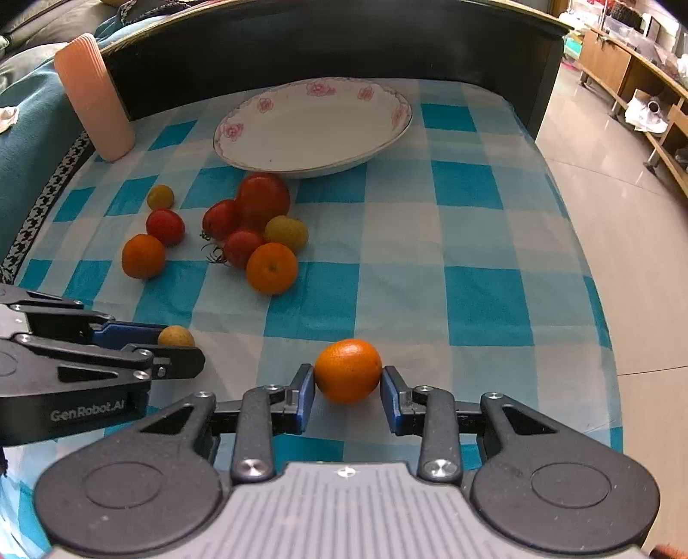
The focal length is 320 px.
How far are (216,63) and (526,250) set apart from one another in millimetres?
421

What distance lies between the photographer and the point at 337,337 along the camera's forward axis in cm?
19.0

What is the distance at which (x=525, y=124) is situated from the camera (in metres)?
0.353

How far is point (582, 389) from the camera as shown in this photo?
15.5 cm

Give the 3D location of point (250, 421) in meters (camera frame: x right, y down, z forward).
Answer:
(-0.025, 0.032, 0.076)

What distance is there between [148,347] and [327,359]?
0.090 m

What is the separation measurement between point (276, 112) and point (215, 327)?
9.75 inches

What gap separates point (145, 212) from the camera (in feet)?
0.861

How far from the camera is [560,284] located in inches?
7.51

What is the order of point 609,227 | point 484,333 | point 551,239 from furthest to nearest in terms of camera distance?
point 609,227
point 551,239
point 484,333

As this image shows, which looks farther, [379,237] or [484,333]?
[379,237]

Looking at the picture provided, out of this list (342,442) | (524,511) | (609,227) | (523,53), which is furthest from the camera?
(609,227)

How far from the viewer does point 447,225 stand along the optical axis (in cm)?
22.3

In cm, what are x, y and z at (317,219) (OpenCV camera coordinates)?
(-2.2, -6.1, 23.7)

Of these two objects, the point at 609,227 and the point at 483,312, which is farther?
the point at 609,227

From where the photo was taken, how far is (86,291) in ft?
0.725

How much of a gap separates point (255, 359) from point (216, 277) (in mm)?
73

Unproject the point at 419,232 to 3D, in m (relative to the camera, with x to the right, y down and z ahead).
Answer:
(0.053, -0.048, 0.222)

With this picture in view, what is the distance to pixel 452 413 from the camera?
81 mm

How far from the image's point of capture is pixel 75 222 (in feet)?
0.882

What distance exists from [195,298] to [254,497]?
0.190 metres

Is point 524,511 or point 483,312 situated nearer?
point 524,511

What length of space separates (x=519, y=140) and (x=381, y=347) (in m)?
0.269
